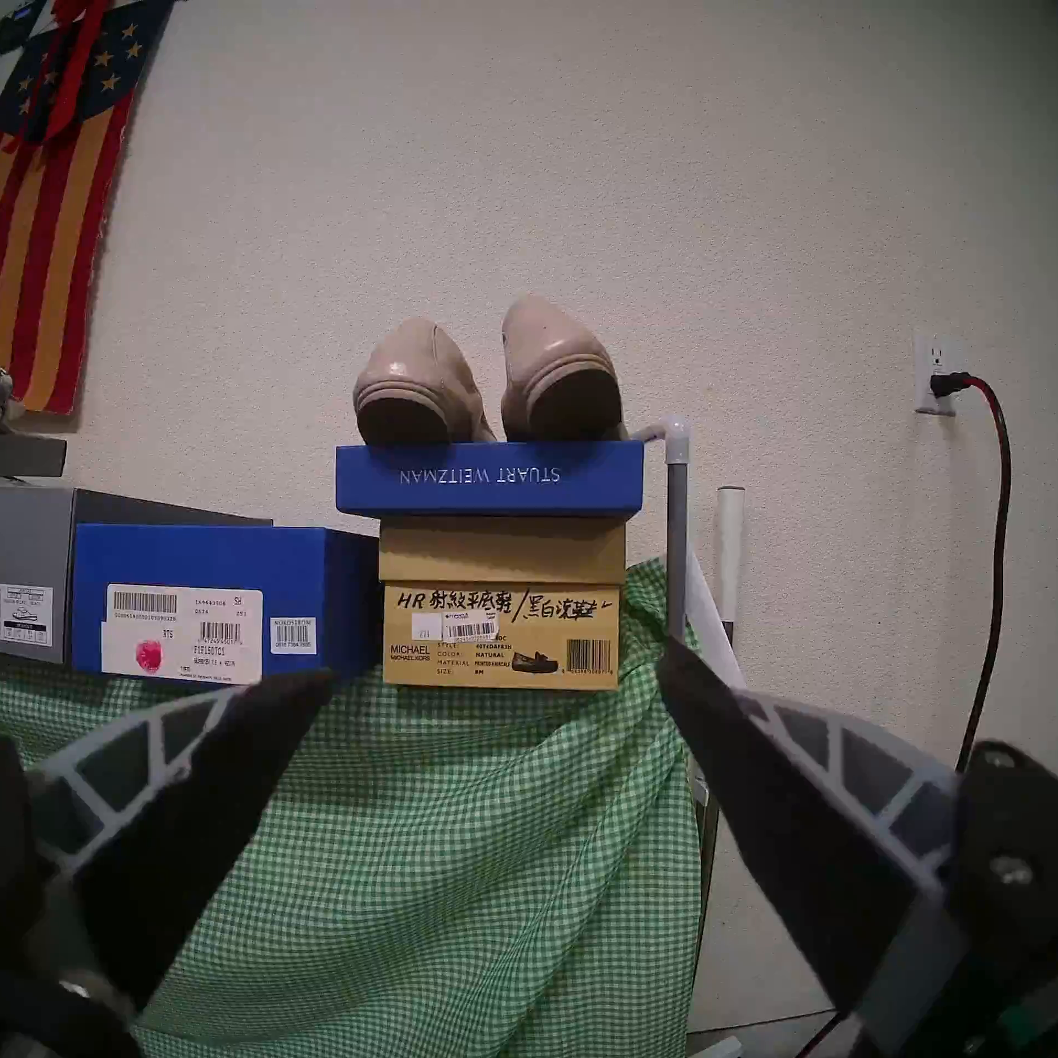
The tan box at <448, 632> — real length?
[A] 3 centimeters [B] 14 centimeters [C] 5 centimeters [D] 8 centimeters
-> B
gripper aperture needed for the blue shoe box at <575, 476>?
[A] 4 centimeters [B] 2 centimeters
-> A
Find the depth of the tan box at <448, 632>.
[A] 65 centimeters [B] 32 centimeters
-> B
